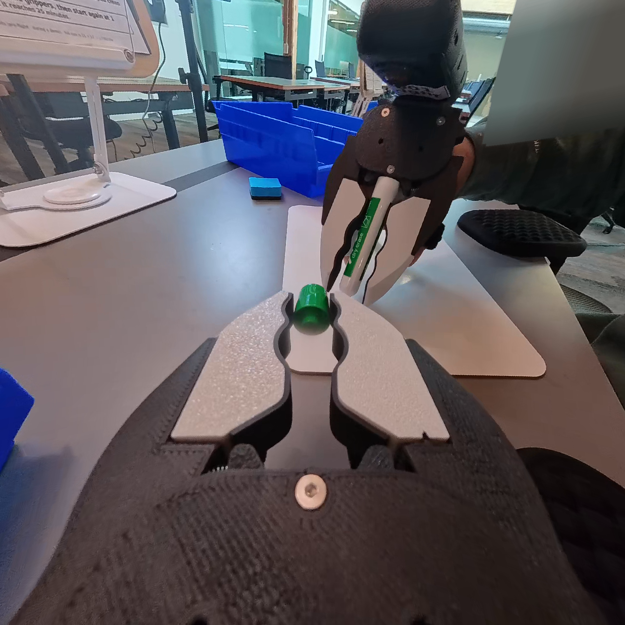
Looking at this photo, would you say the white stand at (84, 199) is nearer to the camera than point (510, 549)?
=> No
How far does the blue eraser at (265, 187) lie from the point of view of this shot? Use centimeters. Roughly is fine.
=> 43 cm, roughly.
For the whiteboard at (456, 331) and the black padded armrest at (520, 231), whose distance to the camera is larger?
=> Looks like the black padded armrest.
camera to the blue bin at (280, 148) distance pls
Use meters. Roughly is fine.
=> I'd say 0.45 m.
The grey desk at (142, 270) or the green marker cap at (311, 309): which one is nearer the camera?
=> Going with the green marker cap.
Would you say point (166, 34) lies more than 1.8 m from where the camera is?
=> Yes
